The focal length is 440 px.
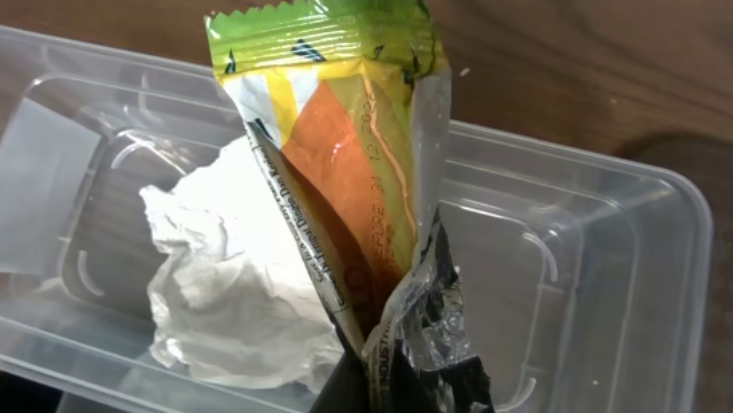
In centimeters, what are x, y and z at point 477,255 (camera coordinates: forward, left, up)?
(25.1, -6.4, -2.8)

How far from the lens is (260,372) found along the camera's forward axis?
19.3 cm

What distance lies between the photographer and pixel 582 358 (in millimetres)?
237

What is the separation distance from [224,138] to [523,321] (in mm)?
210

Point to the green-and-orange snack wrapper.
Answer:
(338, 149)

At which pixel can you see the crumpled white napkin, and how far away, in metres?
[233, 290], 0.231 metres

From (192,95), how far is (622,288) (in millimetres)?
265

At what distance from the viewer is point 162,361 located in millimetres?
182

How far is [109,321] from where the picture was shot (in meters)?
0.256

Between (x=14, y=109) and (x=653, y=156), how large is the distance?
1.142 ft

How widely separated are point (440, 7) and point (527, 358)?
0.742ft

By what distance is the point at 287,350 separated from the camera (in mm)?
210

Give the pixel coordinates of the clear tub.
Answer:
(607, 270)

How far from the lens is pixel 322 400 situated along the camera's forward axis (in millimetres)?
68

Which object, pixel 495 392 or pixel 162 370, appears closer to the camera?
pixel 162 370

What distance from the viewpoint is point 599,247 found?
0.797 ft

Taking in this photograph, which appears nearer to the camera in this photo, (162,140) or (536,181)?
(536,181)

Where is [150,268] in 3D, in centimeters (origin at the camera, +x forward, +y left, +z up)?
(26.1, 13.0, -3.8)

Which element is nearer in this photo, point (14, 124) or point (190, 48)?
point (14, 124)

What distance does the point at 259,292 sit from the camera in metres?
0.230
